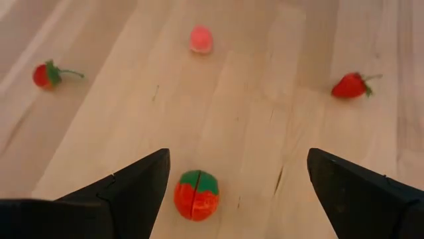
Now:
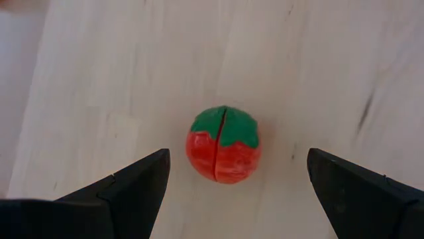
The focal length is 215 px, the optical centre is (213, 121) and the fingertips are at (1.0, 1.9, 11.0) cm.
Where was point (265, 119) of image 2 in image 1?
[222, 181]
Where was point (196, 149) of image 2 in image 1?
[181, 194]
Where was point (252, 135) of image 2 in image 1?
[215, 187]
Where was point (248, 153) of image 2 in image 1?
[212, 197]
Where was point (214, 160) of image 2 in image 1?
[192, 202]
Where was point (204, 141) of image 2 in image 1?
[187, 189]
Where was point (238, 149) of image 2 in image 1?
[207, 194]
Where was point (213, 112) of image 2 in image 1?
[194, 173]
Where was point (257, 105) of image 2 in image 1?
[218, 172]
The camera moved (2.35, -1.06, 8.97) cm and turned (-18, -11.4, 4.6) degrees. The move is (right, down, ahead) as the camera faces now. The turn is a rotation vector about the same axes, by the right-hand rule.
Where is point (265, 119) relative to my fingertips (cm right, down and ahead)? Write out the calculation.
Match in image 1: (222, 181)
Lens distortion: small
With the camera's turn undone = (222, 181) rotated by (18, 11.4, -4.6) degrees = (267, 110)
Parallax in y = 110 − 119 = -9 px, too small to triangulate
Depth ≈ 14.1 cm
Right of the camera = (x − centre x) × depth ÷ focal length = (265 − 213) × 14.1 ÷ 215 = 3.4 cm
Down from the camera = (y − centre y) × depth ÷ focal length = (119 − 121) × 14.1 ÷ 215 = -0.1 cm
Offset = (right, down, depth) − fingertips = (3.4, -0.1, 14.1) − (1.0, 1.9, 11.0) = (2.4, -2.0, 3.1) cm
Between the fingers? no
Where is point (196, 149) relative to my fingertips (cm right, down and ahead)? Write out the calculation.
Match in image 1: (181, 194)
Lens distortion: small
With the camera's turn undone = (181, 194) rotated by (18, 11.4, -4.6) degrees = (228, 124)
Parallax in x = 228 − 196 = 32 px
Pixels from centre = 228 − 213 = 15 px
Depth = (focal length × move right − pixels from centre × move ahead) ÷ parallax = (215 × 2.35 − 15 × 8.97) ÷ 32 = (505.25 − 134.55) ÷ 32 = 370.7 ÷ 32 = 11.6 cm
Right of the camera = (x − centre x) × depth ÷ focal length = (196 − 213) × 11.6 ÷ 215 = -0.9 cm
Down from the camera = (y − centre y) × depth ÷ focal length = (149 − 121) × 11.6 ÷ 215 = 1.5 cm
Offset = (right, down, depth) − fingertips = (-0.9, 1.5, 11.6) − (1.0, 1.9, 11.0) = (-1.9, -0.4, 0.6) cm
Between the fingers? maybe
